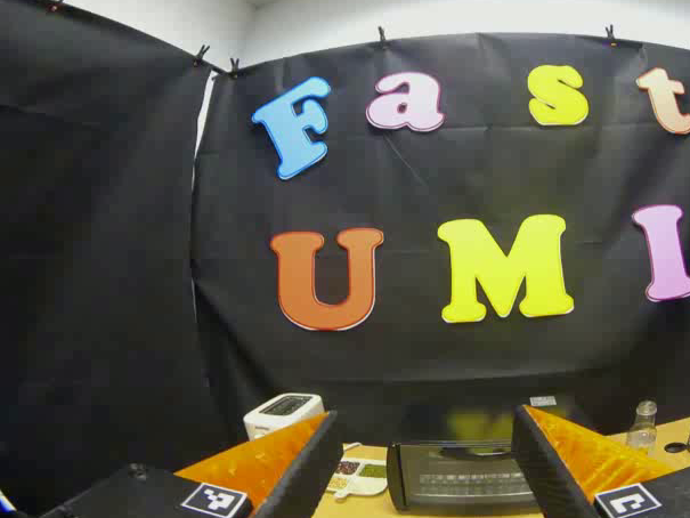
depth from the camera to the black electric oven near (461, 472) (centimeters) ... 45.0
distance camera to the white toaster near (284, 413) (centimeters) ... 70.7
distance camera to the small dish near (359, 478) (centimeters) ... 61.7
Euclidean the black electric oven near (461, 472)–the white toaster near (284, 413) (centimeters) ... 39.5
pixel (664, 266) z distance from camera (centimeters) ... 65.1
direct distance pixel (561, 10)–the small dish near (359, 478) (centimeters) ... 182.0
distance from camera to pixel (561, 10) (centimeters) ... 91.5
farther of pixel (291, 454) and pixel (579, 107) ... pixel (579, 107)
